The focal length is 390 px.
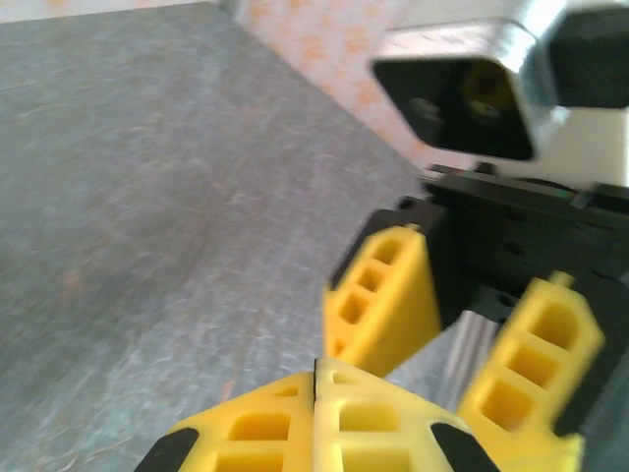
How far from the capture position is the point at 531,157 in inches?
4.09

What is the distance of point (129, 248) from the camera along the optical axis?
1.251 feet

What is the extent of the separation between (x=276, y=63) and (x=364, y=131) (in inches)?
8.26

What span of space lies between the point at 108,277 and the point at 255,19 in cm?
65.4

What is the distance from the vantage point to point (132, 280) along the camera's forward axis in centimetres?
36.3

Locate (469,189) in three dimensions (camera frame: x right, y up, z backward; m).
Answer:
(0.058, 0.017, -0.139)

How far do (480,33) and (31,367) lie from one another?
0.353 meters

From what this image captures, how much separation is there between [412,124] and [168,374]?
30.1 cm

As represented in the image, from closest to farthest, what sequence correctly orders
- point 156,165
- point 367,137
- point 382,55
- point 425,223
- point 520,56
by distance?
point 520,56 < point 382,55 < point 425,223 < point 156,165 < point 367,137

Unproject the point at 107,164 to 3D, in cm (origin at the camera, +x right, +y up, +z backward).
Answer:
(-22.5, 8.0, -42.8)

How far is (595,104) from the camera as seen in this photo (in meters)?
0.090

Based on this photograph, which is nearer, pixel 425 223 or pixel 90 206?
pixel 425 223

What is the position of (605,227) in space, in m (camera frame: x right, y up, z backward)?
(0.083, 0.003, -0.107)

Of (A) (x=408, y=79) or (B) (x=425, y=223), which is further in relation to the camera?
(B) (x=425, y=223)

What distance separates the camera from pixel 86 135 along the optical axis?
43.9 cm

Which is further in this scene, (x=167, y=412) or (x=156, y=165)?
(x=156, y=165)

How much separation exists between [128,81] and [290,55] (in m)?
0.374

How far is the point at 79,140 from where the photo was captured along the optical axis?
16.92 inches

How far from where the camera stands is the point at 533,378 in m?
0.102

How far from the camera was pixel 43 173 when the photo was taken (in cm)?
38.8

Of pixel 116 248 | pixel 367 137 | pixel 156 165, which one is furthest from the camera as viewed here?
pixel 367 137

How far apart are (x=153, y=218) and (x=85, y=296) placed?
0.109 metres

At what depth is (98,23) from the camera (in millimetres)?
566
